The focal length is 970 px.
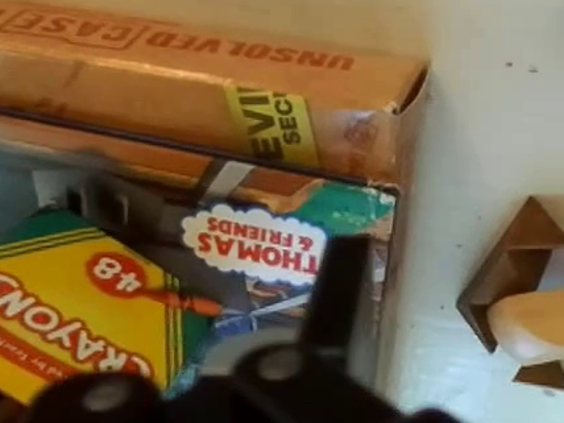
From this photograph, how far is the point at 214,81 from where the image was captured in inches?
13.25

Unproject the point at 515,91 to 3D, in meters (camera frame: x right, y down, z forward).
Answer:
(0.089, -0.046, 0.359)

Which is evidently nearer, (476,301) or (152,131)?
(152,131)

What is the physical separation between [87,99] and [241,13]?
68mm

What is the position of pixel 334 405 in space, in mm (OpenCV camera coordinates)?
(6, 21, 108)

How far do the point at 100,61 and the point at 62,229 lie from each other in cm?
6.1

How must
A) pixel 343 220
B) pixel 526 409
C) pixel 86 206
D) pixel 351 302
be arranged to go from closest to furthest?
pixel 351 302
pixel 343 220
pixel 86 206
pixel 526 409

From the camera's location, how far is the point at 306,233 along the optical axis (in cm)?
34.3

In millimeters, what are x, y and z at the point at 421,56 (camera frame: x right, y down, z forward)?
(53, -59, 364)

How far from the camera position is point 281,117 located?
0.336 meters

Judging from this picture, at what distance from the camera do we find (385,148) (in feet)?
1.081

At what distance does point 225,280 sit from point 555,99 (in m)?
0.140

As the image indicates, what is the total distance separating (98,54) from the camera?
1.142 ft

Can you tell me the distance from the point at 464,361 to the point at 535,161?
0.104 meters

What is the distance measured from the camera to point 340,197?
13.10 inches

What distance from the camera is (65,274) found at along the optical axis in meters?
0.342

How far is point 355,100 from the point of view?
326 millimetres

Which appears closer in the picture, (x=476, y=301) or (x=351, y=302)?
(x=351, y=302)

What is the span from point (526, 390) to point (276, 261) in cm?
14.5

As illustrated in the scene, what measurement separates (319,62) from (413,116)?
0.039 metres

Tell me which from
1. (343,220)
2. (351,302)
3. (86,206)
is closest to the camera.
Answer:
(351,302)

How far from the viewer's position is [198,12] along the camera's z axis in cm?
38.3
